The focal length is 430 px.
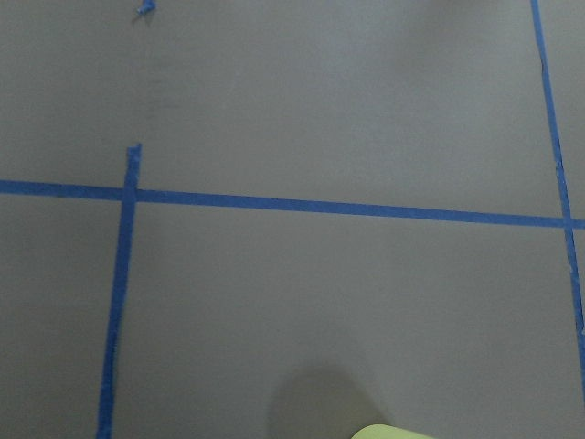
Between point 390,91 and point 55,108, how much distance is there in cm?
28.1

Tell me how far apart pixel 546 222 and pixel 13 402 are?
46.1 centimetres

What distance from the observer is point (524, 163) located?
0.415 m

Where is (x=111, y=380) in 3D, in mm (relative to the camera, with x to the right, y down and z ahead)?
(-125, 109, 292)

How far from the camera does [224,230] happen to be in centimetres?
33.1

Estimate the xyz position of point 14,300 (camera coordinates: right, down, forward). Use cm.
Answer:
(-18.9, 5.3, 28.7)

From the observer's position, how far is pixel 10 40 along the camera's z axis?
0.320m

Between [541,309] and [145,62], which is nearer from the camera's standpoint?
[145,62]

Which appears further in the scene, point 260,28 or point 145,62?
point 260,28

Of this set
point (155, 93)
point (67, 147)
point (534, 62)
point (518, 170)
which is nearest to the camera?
point (67, 147)

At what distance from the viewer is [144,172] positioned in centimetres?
32.5

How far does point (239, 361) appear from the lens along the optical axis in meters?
0.315

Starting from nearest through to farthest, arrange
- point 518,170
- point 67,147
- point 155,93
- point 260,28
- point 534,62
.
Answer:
point 67,147, point 155,93, point 260,28, point 518,170, point 534,62

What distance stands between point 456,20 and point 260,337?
365mm

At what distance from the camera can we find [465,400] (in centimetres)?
35.2

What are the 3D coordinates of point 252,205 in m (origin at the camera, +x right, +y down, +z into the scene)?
(-0.032, -0.013, 0.340)

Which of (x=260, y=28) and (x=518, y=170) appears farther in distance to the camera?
(x=518, y=170)

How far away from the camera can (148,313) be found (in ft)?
1.004

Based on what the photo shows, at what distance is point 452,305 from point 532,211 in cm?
12.8

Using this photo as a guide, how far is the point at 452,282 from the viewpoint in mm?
371

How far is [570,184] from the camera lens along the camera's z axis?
423mm

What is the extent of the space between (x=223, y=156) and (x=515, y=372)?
311 millimetres

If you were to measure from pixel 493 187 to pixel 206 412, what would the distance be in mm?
317
